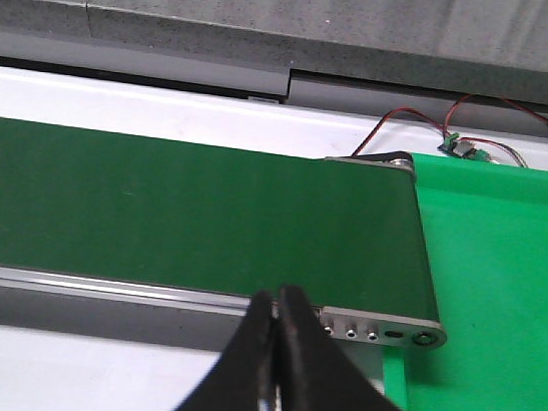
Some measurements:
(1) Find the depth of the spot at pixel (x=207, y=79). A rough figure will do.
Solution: 571 mm
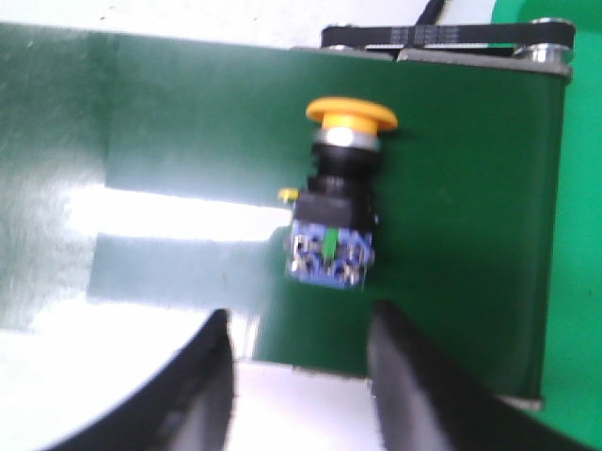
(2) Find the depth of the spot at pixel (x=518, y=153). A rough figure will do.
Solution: 207 mm
